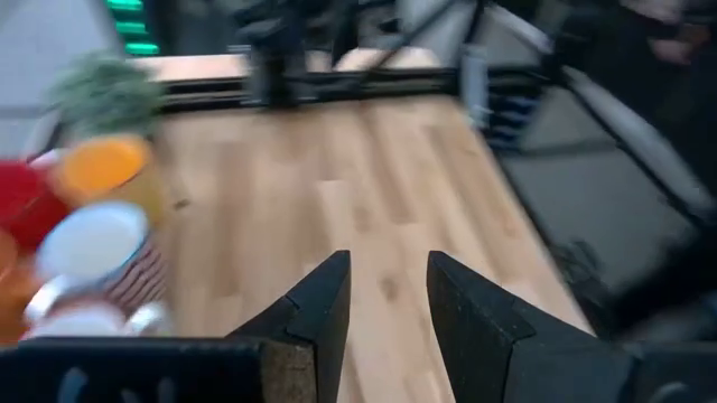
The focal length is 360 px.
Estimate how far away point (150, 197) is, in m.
0.42
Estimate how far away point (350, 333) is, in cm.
45.2
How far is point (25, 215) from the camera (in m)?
0.34
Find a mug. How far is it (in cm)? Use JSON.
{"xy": [101, 259], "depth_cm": 32.1}
